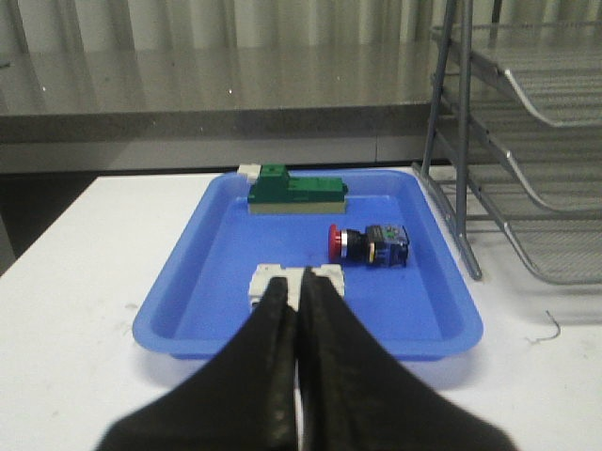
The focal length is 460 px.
what depth is the point at (506, 272) at

Approx. 44.7 cm

How long would a straight line from the point at (407, 393) to the point at (189, 273) be?

Approx. 38.4 cm

Let me know whether the point at (407, 393) is farther from the camera than 10 cm. Reply YES or NO.

NO

I need the depth offset of the point at (55, 203) relative to the point at (491, 340), please.

Approx. 36.0 cm

Could you figure out which of the point at (189, 273) and the point at (590, 407) is farther away?

The point at (189, 273)

Could you estimate how far the point at (446, 184) is from the camera?

Approx. 60.0 cm

